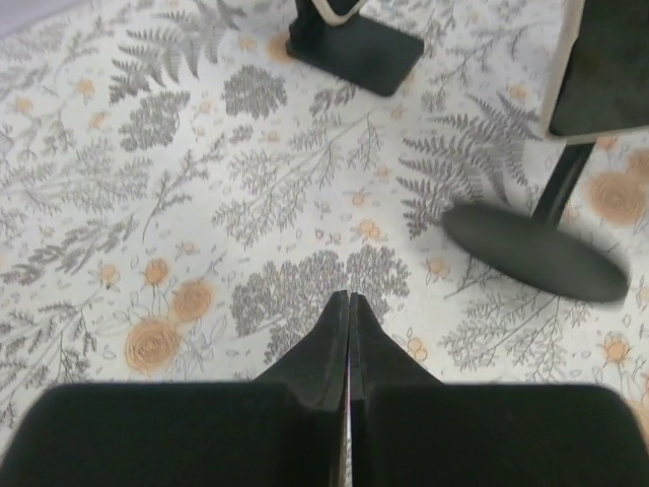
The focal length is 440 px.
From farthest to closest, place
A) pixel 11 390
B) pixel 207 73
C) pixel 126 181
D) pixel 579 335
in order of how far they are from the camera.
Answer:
pixel 207 73
pixel 126 181
pixel 11 390
pixel 579 335

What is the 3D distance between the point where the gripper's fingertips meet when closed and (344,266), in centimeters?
17.8

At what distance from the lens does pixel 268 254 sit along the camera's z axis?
1.107 ft

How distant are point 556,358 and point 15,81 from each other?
52.9 centimetres

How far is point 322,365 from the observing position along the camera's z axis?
8.6 centimetres

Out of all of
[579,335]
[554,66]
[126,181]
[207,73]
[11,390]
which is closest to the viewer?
[554,66]

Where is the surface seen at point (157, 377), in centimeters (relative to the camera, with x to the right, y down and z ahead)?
(-11.6, 9.4, 31.2)

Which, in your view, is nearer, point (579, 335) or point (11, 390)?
point (579, 335)

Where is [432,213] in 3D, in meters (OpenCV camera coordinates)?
(0.084, -0.023, 0.334)

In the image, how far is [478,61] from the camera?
0.386 meters

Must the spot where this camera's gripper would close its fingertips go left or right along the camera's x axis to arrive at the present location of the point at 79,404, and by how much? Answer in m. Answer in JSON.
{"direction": "left", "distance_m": 0.028}

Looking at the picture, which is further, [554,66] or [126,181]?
[126,181]

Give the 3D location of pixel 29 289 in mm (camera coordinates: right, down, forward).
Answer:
(-225, 36, 349)

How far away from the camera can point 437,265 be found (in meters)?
0.318

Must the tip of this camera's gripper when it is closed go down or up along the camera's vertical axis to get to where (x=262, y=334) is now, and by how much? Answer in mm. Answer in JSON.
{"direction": "down", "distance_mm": 44}

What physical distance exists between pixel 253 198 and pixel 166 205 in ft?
0.233

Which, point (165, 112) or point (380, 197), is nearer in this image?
point (380, 197)

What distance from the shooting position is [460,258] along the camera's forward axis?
318 millimetres

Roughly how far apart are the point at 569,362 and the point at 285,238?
221 mm

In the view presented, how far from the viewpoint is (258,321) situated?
318 mm

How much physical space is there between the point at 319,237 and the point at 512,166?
0.166 m

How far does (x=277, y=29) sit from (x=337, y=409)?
0.427 meters

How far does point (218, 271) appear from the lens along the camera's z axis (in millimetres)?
336

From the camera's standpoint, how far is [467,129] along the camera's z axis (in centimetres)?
36.0

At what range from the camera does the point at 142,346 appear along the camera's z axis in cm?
32.2

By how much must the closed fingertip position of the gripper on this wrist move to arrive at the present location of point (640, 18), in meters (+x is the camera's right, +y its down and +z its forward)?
(0.110, -0.105, 0.006)

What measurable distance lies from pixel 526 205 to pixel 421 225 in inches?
3.32
